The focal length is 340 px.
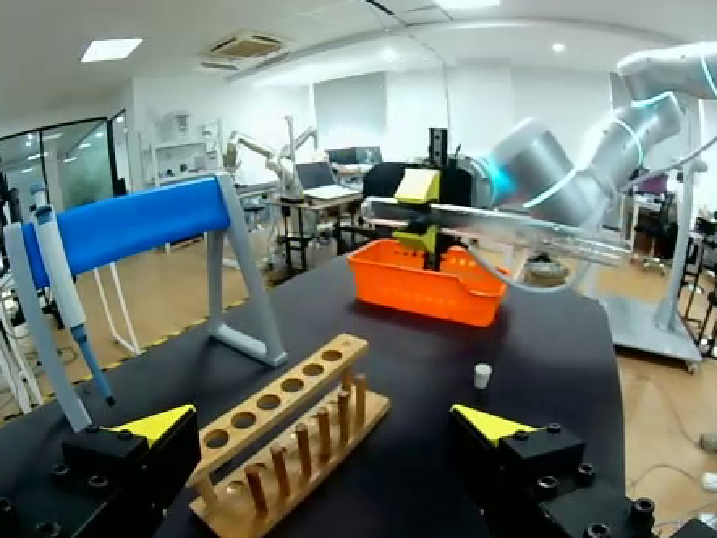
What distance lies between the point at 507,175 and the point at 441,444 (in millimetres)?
355

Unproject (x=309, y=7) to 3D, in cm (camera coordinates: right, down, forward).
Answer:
(-39.3, -260.7, 266.6)

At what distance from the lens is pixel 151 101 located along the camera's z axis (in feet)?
12.352

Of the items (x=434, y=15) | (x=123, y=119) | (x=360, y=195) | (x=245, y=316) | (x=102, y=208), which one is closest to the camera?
(x=102, y=208)

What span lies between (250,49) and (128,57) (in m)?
1.537

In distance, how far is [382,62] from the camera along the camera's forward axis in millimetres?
4567

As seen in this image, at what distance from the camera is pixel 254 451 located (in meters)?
0.315

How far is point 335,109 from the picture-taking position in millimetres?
5811

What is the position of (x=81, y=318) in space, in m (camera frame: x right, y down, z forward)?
(-0.253, 0.043, 0.239)

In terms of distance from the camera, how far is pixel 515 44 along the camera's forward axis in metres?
3.322

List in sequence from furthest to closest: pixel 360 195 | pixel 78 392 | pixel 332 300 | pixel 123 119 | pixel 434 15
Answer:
pixel 123 119
pixel 434 15
pixel 360 195
pixel 332 300
pixel 78 392

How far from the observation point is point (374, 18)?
3077 millimetres

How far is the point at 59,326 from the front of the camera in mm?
2077

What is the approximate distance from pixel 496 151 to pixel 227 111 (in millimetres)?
5433

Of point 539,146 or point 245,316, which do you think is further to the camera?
point 245,316

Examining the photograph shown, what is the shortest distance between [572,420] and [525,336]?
0.683ft

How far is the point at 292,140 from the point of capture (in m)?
3.132

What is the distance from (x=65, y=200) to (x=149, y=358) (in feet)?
18.424

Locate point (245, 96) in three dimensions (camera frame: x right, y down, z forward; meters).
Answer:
(-1.808, -2.912, 5.004)

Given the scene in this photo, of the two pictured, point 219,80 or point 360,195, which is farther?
point 219,80

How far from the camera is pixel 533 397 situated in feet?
1.257

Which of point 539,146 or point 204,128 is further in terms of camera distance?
point 204,128

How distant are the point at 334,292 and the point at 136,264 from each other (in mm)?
3857
